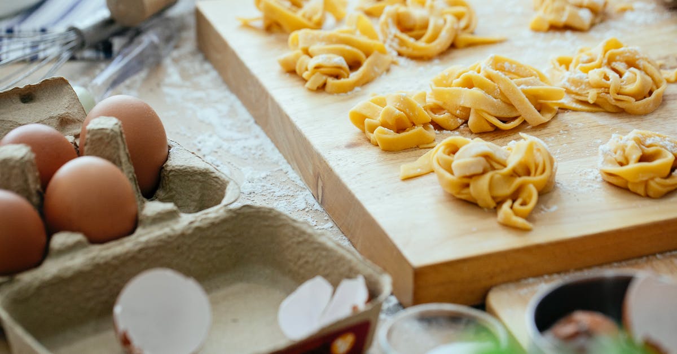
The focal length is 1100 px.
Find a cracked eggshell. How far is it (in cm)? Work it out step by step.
Position in the image: (304, 309)
Edge pixels: (285, 335), (325, 279)
Span in the image = √((325 − 285)² + (335 − 279)²) = 69 px
Real span ≈ 3.4 cm
Distance from the camera = focal length × real span ÷ span in the image = 1100 × 3.4 ÷ 69 = 54.2 cm
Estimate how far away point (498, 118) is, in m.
0.73
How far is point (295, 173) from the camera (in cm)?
74.9
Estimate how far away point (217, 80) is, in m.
0.91
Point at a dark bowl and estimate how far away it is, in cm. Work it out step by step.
Position in the image: (572, 300)
Edge pixels: (528, 329), (637, 273)
Span in the image = √((637 − 528)² + (329 − 273)²) = 123 px
Real span ≈ 5.7 cm
Distance from the camera = focal length × real span ÷ span in the image = 1100 × 5.7 ÷ 123 = 51.0 cm
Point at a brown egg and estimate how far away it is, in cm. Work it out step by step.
Position in the image: (135, 137)
Edge pixels: (111, 96), (158, 182)
Span in the image = √((158 − 111)² + (182 − 96)²) = 98 px
Real span ≈ 5.6 cm
Distance from the camera = focal length × real span ÷ span in the image = 1100 × 5.6 ÷ 98 = 62.9 cm
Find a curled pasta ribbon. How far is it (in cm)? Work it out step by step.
Position in the image: (492, 174)
Edge pixels: (403, 165), (553, 184)
Span in the image = √((553 − 403)² + (184 − 165)²) = 151 px
Real span ≈ 8.7 cm
Distance from the camera = focal length × real span ÷ span in the image = 1100 × 8.7 ÷ 151 = 63.4 cm
